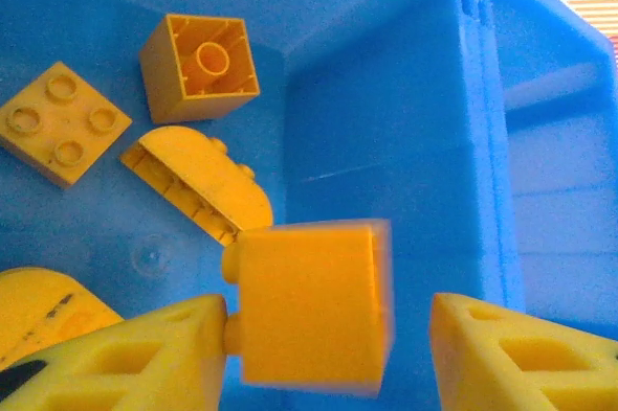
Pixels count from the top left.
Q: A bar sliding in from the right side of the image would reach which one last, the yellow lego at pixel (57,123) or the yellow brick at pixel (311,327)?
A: the yellow lego
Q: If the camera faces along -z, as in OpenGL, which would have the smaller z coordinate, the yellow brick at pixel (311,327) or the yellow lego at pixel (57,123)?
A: the yellow lego
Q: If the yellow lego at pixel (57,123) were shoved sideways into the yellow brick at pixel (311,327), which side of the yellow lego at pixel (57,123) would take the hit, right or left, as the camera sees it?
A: right
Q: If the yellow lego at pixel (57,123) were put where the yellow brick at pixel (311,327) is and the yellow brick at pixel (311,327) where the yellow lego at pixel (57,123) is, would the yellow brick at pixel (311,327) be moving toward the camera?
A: no
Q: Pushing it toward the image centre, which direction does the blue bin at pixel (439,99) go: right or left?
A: left
